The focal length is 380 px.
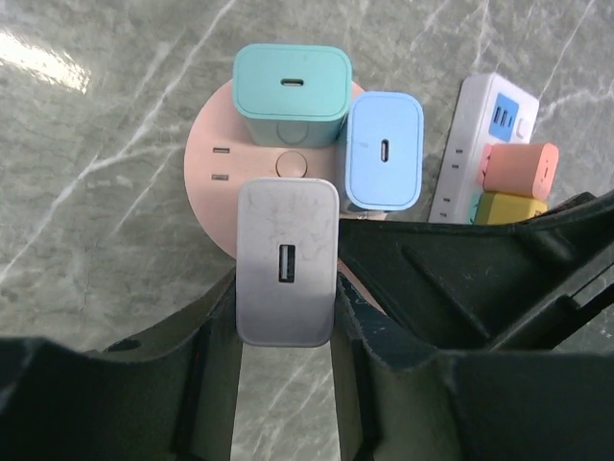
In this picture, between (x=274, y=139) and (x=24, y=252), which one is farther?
(x=24, y=252)

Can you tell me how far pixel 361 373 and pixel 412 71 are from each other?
0.922 ft

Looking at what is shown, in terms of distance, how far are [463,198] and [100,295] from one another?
0.912ft

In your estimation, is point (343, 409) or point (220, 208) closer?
point (343, 409)

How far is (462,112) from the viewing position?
31.6cm

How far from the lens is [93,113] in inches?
7.45

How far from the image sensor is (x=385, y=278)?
16.2 centimetres

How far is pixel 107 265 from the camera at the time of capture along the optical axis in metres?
0.21

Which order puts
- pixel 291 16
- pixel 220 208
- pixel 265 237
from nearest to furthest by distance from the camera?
pixel 265 237
pixel 220 208
pixel 291 16

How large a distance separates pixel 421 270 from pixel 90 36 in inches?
7.53

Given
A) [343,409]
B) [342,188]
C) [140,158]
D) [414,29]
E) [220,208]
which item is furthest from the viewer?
[414,29]

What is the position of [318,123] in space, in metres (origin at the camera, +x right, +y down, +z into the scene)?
(0.004, -0.037, 0.126)

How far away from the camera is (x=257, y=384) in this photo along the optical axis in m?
0.28

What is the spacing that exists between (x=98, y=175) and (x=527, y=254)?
204mm

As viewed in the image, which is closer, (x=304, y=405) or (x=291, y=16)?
(x=291, y=16)

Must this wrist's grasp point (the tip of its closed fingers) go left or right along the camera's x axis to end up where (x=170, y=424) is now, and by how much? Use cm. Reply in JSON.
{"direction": "left", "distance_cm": 1.7}

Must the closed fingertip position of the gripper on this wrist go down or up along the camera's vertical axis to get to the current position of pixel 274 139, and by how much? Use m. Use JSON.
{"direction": "up", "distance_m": 0.055}

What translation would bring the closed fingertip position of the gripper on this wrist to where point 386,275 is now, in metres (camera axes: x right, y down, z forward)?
(0.041, 0.001, 0.013)

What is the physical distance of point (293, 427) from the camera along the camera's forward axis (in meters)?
0.31

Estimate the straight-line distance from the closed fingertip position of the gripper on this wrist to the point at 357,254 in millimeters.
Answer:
35

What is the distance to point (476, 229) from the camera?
14.7cm

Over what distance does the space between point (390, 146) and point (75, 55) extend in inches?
6.31

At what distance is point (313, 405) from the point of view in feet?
1.02

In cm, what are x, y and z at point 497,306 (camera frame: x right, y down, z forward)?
(7.4, 2.9, 14.5)

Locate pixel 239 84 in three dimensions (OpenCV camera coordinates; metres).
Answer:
(-0.022, -0.049, 0.125)

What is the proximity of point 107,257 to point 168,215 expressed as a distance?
4.0 cm

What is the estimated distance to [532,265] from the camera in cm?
14.0
